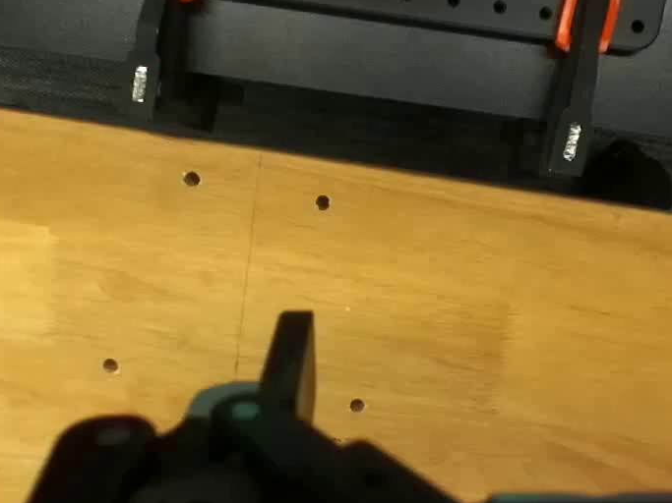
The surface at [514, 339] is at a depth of 43.7 centimeters.
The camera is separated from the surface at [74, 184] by 45.2 centimeters.
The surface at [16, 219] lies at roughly 46.1 centimeters from the camera.
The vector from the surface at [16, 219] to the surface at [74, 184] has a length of 4.5 centimeters.
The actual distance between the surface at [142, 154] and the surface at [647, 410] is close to 34.7 centimeters.
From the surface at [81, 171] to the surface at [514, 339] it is 28.3 centimeters.
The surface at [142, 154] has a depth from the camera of 44.3 centimeters.
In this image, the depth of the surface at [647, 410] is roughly 43.6 centimeters.
